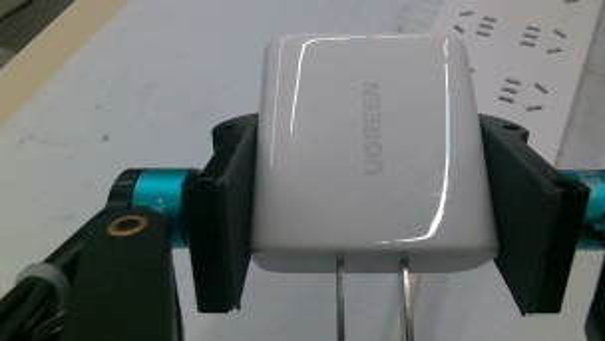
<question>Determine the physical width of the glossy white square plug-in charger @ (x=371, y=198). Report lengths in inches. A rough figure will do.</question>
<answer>about 2 in</answer>
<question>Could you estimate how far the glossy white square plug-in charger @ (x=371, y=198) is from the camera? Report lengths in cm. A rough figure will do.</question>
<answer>about 9 cm</answer>
